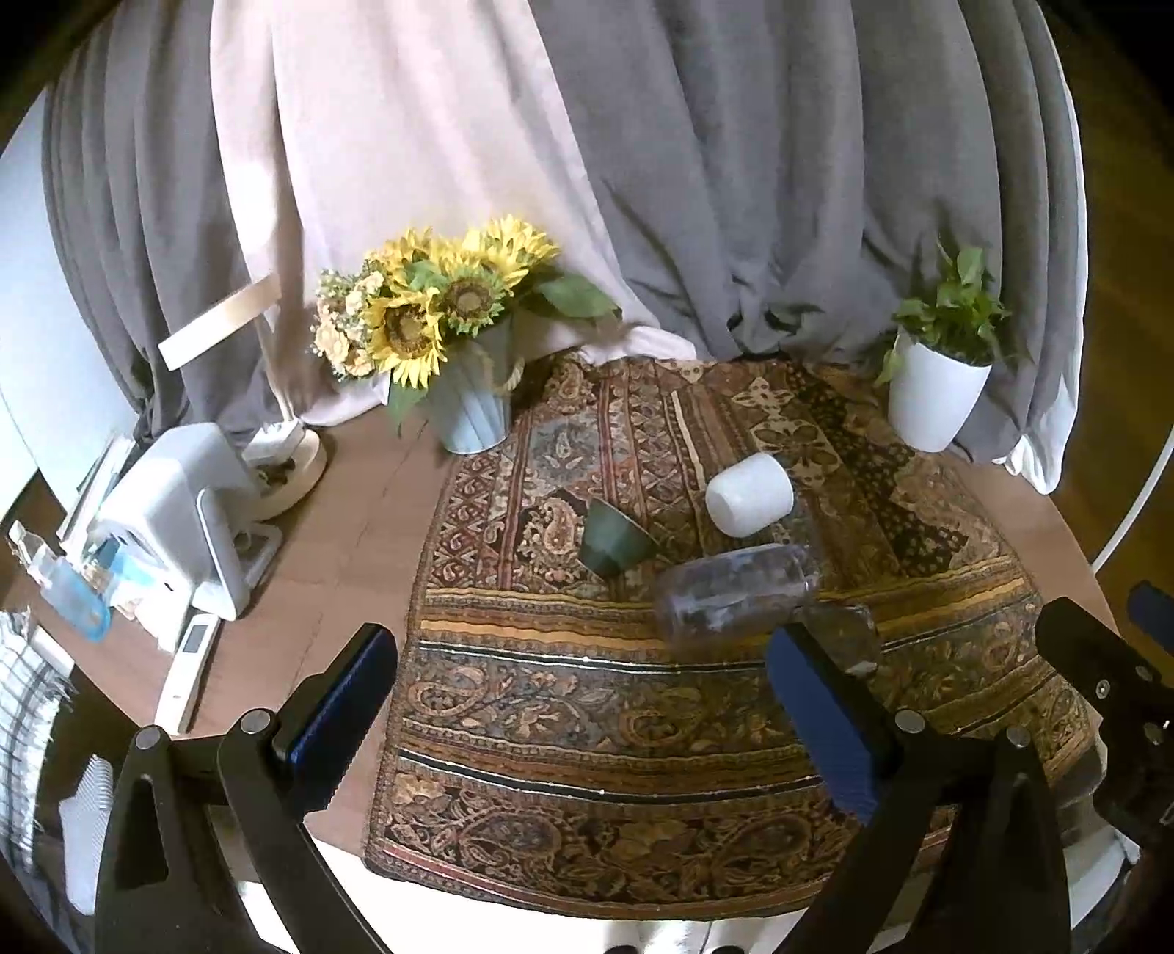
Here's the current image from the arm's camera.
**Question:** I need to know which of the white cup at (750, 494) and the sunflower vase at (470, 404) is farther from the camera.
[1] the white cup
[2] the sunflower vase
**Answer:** 2

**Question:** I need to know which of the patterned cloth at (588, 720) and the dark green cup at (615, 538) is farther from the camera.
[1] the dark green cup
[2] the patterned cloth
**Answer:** 1

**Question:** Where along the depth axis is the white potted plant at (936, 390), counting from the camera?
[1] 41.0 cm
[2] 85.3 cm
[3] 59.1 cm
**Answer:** 1

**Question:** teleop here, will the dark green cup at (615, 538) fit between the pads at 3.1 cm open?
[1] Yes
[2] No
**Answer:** 2

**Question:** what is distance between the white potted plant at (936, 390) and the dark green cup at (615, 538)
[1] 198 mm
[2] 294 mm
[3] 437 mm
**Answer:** 3

